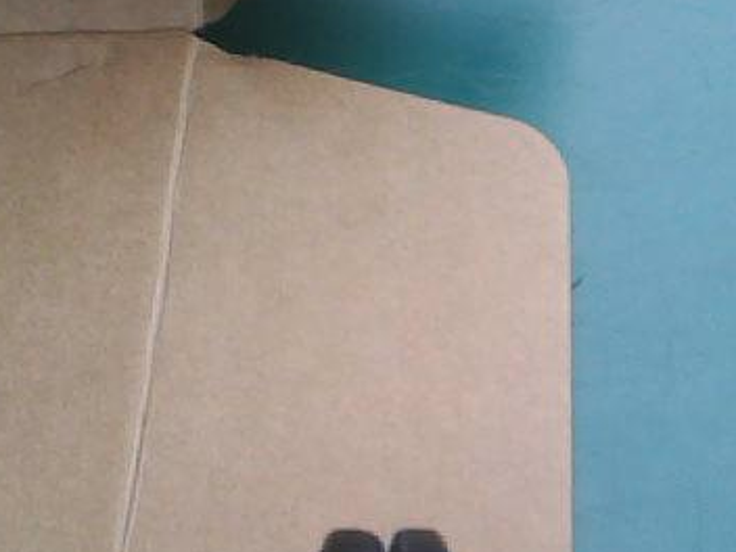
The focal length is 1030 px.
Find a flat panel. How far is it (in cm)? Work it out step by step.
Position in the image: (396, 337)
Endpoints: (151, 404), (568, 459)
Size in the image = √((568 - 151)² + (459 - 404)²) = 421 px
True size ≈ 9.9 cm
Depth = focal length · true size / size in the image = 1030 · 9.9 / 421 = 24.2 cm
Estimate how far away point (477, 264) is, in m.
0.256
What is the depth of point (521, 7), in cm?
29.0
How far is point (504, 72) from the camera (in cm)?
28.1
